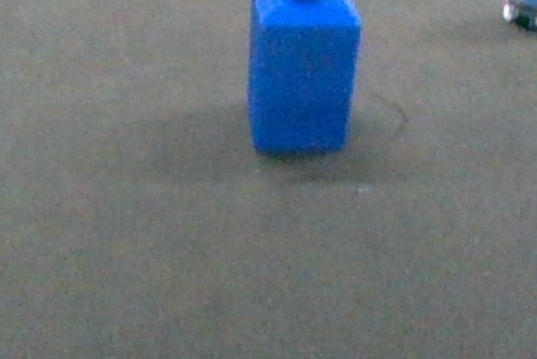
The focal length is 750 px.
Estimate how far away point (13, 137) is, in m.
0.381
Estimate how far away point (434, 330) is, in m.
0.283
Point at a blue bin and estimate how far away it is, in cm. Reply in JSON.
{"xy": [306, 21], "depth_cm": 33.6}
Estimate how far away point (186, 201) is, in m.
0.340
